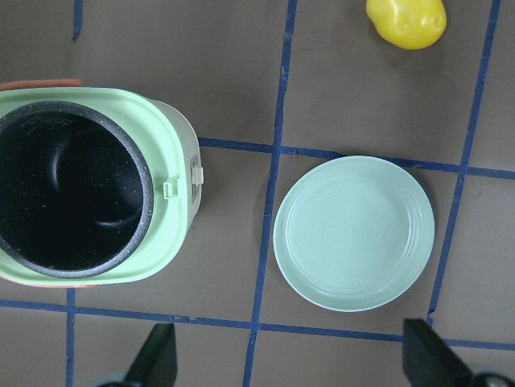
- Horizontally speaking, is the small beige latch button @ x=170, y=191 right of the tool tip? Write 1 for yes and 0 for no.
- 0
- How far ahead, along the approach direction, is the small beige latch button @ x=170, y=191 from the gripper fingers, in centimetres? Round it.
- I'd say 13 cm.
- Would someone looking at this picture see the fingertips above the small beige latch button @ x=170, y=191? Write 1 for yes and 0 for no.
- 0.
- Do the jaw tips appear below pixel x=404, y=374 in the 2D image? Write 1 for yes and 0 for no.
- 0.
